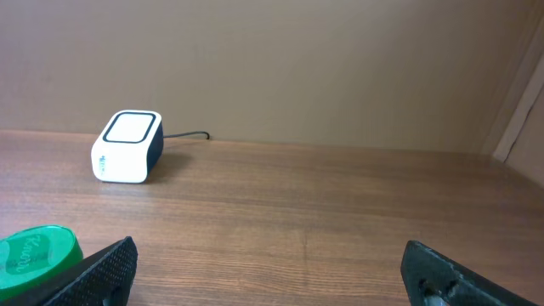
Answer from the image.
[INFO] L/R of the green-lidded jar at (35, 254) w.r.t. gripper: Left
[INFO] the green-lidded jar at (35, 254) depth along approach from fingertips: 9 cm
